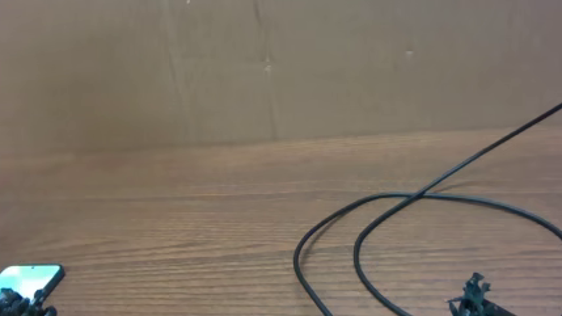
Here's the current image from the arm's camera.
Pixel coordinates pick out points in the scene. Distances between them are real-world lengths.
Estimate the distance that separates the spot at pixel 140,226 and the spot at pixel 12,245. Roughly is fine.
They're about 6 in apart.
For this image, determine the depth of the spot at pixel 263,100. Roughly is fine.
It's 25 in away.
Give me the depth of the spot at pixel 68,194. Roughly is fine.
That's 23 in.
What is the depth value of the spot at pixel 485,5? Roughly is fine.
Close to 21 in.
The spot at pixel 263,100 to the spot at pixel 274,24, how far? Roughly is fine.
The distance is about 4 in.
